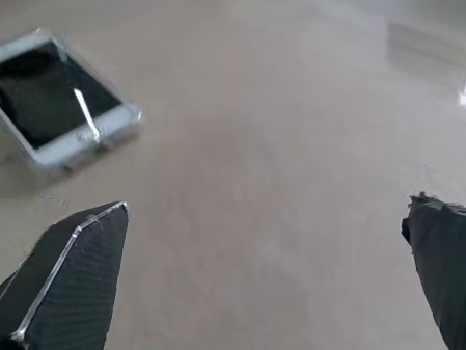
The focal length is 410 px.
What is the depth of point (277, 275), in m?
0.16
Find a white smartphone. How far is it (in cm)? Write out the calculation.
Position in the image: (82, 112)
Edges: (6, 127), (91, 69)
Apparent size = sqrt((91 - 6)^2 + (127 - 69)^2) = 103 px
True size ≈ 5.9 cm
Depth = focal length * true size / apparent size = 410 * 5.9 / 103 = 23.5 cm
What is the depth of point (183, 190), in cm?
18.9
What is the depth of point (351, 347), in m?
0.14
